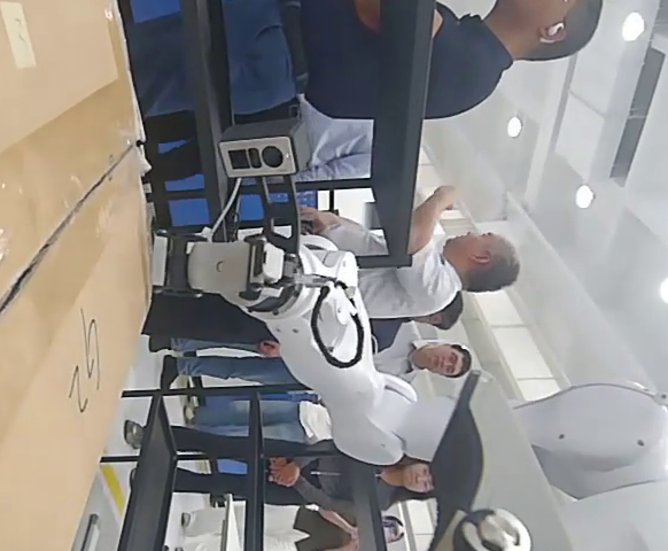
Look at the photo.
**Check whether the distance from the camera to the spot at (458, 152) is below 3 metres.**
No.

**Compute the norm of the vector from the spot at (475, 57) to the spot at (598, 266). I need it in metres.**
Going straight from the spot at (475, 57) to the spot at (598, 266) covers 4.89 metres.

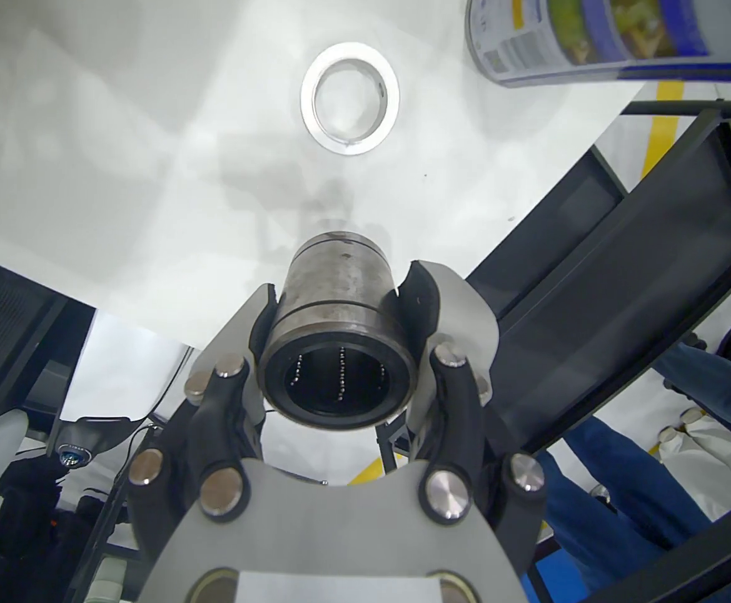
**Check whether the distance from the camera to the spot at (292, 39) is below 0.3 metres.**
Yes.

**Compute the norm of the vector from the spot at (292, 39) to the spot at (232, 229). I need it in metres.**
Going straight from the spot at (292, 39) to the spot at (232, 229) covers 0.10 metres.

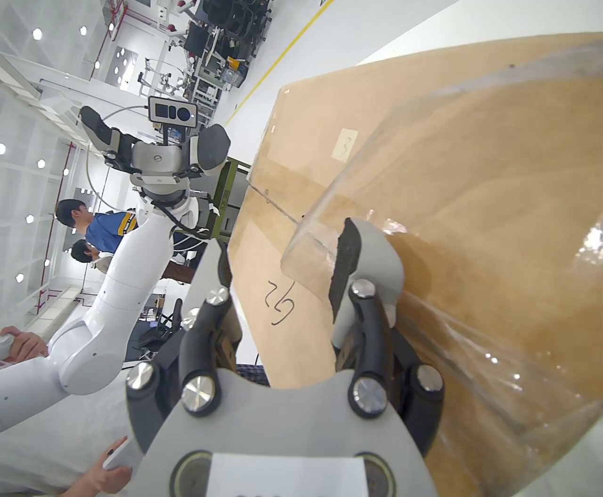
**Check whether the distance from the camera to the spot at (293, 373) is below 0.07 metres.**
No.

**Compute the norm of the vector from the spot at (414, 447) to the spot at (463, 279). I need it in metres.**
Going straight from the spot at (414, 447) to the spot at (463, 279) covers 0.06 metres.

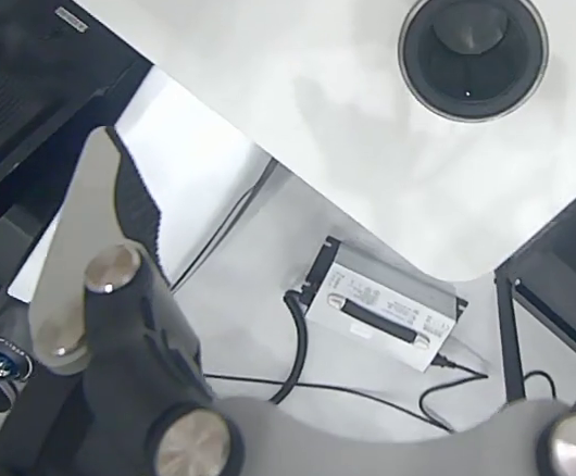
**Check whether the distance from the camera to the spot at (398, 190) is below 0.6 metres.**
Yes.

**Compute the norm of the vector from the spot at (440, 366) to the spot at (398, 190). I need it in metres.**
Going straight from the spot at (440, 366) to the spot at (398, 190) covers 0.91 metres.

